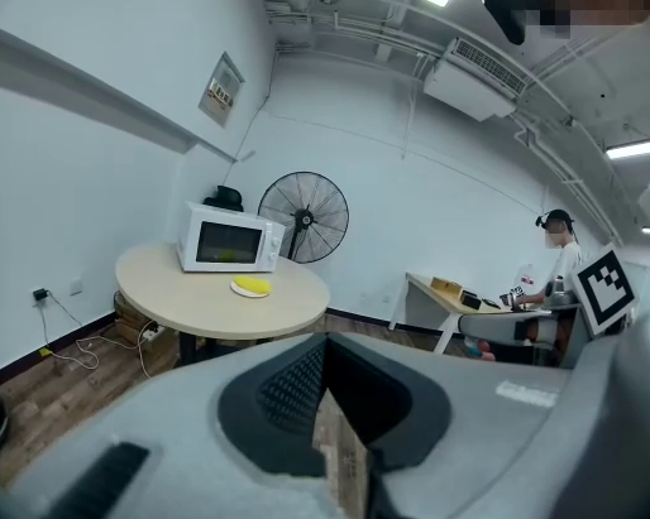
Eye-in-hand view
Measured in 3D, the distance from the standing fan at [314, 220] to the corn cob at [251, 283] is 1.03 m.
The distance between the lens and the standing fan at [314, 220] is 1.63 m.
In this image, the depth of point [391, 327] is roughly 2.29 m.
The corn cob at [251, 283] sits 0.72 m from the camera.
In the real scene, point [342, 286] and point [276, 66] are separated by 2.93 m, point to point.
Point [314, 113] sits 1.83 m from the camera.
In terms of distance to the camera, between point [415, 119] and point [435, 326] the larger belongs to point [435, 326].
